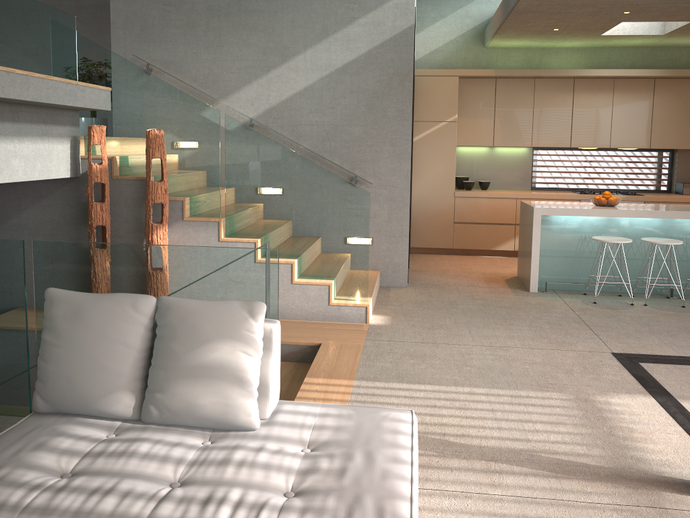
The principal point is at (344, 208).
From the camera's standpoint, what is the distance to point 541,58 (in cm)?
856

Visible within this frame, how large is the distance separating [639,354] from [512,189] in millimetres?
4608

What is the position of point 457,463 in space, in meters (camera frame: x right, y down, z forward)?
(0.54, 1.22, 2.84)

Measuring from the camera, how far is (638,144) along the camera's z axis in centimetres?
815

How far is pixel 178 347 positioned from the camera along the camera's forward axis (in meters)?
2.35

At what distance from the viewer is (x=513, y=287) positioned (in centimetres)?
648

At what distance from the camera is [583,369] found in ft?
13.4

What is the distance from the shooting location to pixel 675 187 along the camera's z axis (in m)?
8.52

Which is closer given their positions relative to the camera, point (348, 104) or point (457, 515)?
point (457, 515)

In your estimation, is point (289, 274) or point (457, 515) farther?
point (289, 274)

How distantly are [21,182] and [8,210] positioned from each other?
0.94ft

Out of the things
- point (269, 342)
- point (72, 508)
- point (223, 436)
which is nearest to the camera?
point (72, 508)

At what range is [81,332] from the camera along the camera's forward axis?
2392 mm

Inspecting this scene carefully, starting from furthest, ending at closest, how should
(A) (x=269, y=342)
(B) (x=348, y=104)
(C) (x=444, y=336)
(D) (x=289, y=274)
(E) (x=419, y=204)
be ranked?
(E) (x=419, y=204) → (B) (x=348, y=104) → (D) (x=289, y=274) → (C) (x=444, y=336) → (A) (x=269, y=342)

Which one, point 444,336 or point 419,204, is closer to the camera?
point 444,336

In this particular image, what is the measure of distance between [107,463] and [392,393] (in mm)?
1958

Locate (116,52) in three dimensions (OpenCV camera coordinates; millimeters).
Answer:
(-2508, -1721, 6547)

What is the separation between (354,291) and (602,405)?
222cm

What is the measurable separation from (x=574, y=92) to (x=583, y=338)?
4498 millimetres

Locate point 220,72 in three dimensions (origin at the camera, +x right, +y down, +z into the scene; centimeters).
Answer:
(-135, -147, 643)

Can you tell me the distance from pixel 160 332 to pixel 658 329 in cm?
433

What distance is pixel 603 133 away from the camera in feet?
26.9

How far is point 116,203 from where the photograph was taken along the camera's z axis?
17.2 feet
